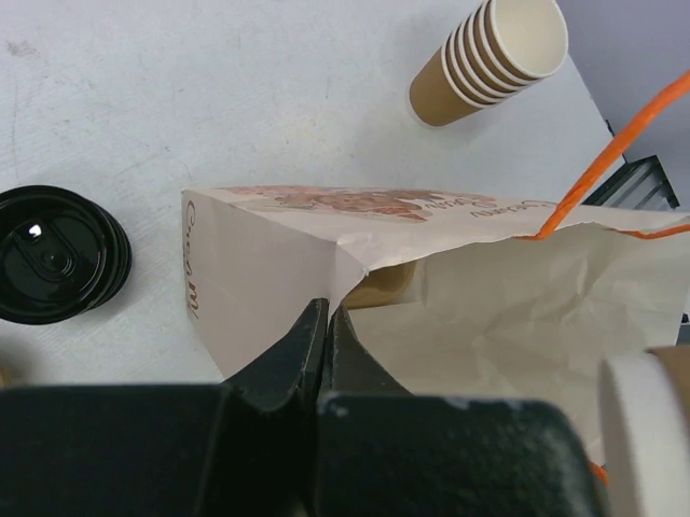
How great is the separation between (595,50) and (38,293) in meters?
0.77

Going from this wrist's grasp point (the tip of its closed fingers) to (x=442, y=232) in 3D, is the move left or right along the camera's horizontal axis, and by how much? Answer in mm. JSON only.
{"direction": "right", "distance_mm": 38}

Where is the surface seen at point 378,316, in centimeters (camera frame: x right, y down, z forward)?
(3.2, 4.6, 37.4)

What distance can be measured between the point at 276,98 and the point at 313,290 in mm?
339

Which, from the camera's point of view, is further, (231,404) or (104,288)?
(104,288)

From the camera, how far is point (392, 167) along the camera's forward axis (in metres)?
0.48

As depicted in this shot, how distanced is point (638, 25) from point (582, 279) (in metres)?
0.53

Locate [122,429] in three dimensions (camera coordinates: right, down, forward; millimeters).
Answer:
(-17, 12, 31)

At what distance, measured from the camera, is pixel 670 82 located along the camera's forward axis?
58.7 cm

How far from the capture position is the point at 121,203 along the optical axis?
367 millimetres

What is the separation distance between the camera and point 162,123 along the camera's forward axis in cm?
38.6

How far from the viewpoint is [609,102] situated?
0.66 metres

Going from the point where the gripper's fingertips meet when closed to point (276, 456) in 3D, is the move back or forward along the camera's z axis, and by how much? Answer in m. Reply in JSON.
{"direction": "back", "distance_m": 0.097}

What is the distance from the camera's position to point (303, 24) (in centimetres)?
44.9

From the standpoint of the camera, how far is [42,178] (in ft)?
1.13

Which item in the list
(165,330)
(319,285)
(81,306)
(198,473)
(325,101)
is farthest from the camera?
(325,101)

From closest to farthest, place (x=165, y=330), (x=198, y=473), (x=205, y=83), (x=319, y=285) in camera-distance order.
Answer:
1. (x=198, y=473)
2. (x=319, y=285)
3. (x=165, y=330)
4. (x=205, y=83)

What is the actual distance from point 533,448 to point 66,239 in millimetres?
332

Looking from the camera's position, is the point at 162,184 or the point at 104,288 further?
the point at 162,184

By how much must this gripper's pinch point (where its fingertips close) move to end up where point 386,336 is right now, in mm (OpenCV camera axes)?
(43, 46, 217)

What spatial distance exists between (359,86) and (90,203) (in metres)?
0.31

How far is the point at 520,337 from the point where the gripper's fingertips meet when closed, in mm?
209

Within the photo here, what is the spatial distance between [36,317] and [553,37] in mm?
467

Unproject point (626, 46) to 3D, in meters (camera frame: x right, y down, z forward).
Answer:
(0.409, -0.312, 0.604)

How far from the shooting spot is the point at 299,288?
155 millimetres

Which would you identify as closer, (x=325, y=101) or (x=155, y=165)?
(x=155, y=165)

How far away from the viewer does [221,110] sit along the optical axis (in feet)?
1.34
